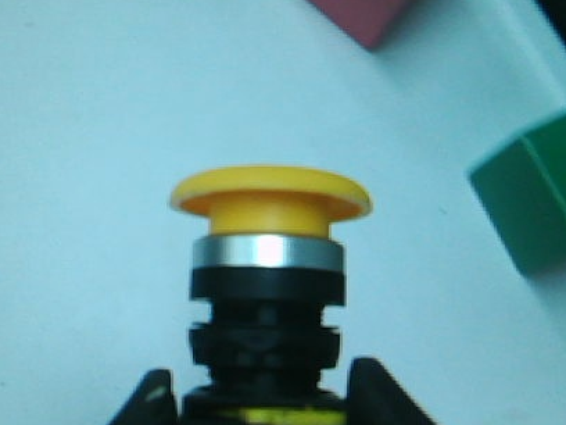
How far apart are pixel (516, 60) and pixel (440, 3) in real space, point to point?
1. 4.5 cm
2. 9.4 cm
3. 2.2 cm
1
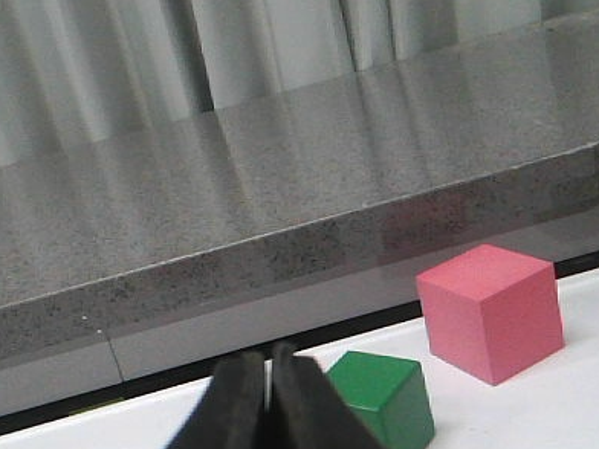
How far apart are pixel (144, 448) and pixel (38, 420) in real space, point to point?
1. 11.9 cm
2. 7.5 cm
1
